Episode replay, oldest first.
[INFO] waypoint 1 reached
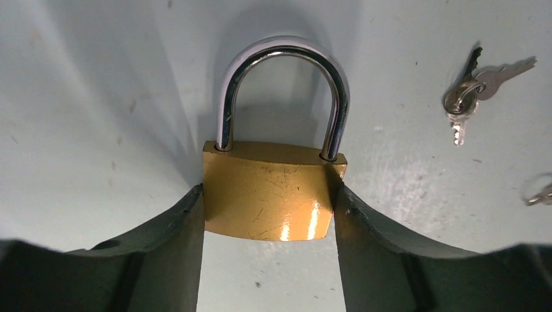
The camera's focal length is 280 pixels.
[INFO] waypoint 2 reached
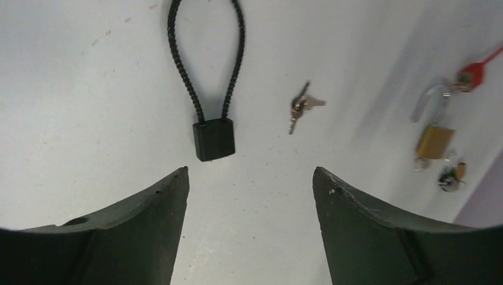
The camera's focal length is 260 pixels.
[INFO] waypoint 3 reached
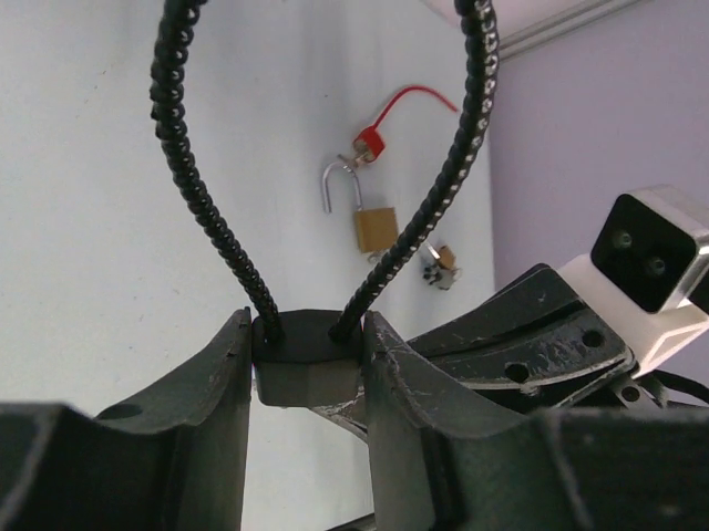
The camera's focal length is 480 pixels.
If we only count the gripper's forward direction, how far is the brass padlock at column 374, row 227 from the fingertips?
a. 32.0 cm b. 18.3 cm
a. 32.0 cm
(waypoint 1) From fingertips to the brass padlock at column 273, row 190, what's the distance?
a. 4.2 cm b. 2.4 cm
b. 2.4 cm
